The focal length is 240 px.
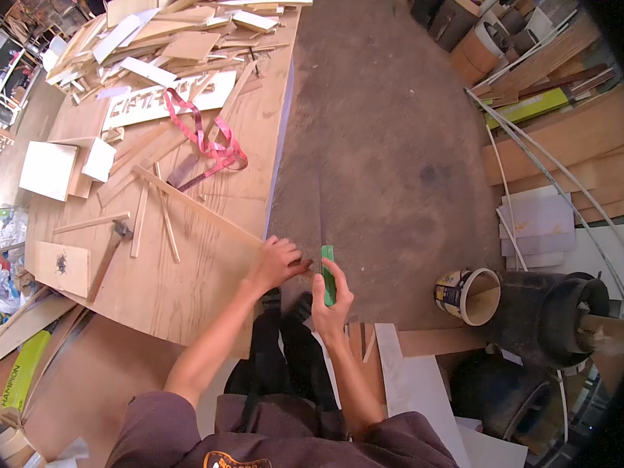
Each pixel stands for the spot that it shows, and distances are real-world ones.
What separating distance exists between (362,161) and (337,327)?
4.250 ft

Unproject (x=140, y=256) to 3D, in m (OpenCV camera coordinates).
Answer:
(-0.493, 0.071, 0.562)

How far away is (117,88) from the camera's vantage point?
0.57 metres

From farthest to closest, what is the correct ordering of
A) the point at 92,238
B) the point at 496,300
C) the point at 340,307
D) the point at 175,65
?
the point at 496,300 → the point at 175,65 → the point at 92,238 → the point at 340,307

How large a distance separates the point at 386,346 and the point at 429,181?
3.700ft

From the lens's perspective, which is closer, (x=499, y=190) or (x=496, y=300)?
(x=496, y=300)

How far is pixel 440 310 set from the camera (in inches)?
54.13

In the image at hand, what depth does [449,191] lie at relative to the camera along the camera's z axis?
153.6cm

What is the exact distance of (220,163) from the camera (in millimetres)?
597

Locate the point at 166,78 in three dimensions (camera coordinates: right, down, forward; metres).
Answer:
(-0.480, -0.530, 0.574)

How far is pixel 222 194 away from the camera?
600 millimetres

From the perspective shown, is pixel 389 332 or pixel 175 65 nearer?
pixel 175 65

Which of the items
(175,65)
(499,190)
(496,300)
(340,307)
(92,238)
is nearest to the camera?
(340,307)

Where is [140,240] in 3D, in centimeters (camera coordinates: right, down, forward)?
(-49.5, 2.4, 56.4)

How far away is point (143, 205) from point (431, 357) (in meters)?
1.58

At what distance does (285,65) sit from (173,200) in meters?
0.55

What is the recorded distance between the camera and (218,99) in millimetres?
581

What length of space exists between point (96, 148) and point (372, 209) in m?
1.49

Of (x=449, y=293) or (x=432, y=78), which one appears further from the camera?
(x=432, y=78)

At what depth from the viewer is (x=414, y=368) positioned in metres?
1.09

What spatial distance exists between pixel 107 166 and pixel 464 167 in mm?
2120

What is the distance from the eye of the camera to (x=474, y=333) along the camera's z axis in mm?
1185

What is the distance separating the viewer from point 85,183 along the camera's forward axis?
51.8 cm
